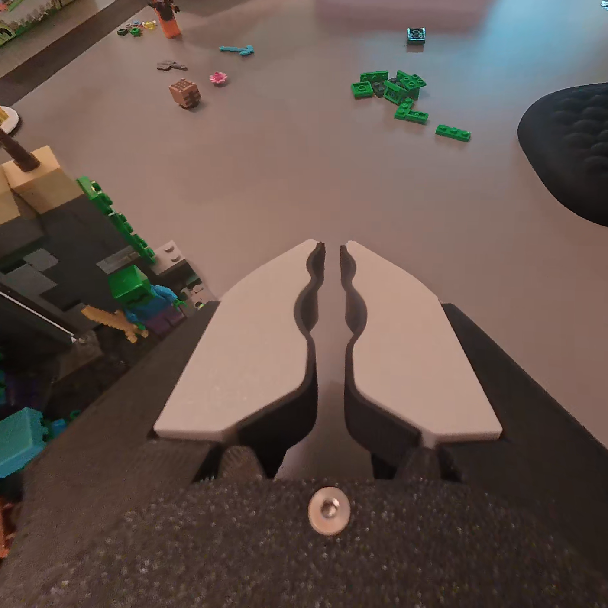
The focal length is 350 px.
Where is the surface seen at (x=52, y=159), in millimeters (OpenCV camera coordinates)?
(-88, -53, 129)

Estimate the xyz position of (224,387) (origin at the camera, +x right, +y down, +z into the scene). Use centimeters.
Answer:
(-1.5, 1.6, 7.5)

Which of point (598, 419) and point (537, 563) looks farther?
point (598, 419)

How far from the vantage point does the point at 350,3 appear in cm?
35.5

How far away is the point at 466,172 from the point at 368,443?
0.209m

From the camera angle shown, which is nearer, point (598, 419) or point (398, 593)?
point (398, 593)

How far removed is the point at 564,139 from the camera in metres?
0.200

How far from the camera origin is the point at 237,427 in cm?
6.7

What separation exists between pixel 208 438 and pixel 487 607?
4.7 centimetres

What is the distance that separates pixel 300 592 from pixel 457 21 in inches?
17.60

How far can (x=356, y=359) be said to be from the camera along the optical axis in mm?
79

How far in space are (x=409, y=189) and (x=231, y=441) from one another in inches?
7.81

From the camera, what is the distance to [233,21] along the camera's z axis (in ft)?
1.164

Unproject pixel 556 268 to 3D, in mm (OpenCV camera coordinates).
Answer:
(140, -20, 178)

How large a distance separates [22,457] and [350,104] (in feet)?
0.933

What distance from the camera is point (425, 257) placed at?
192 mm

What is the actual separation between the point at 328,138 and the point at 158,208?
0.426 feet

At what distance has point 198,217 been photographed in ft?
0.741

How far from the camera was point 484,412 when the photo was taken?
6.7 cm

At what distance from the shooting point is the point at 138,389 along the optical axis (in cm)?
7.5
